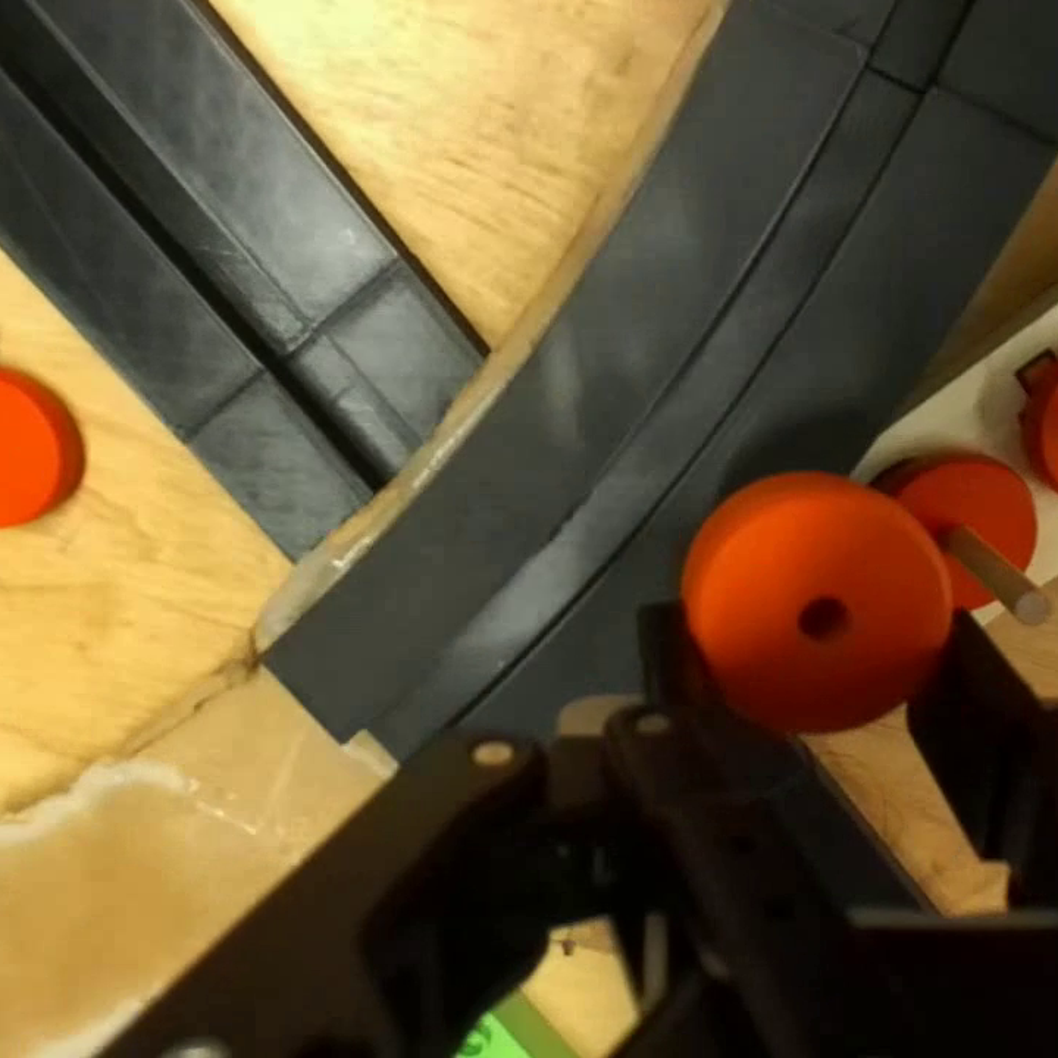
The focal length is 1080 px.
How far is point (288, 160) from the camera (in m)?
0.222
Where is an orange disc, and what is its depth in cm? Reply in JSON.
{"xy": [814, 582], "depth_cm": 15.4}
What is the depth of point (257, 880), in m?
0.255
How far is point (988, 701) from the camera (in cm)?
13.8
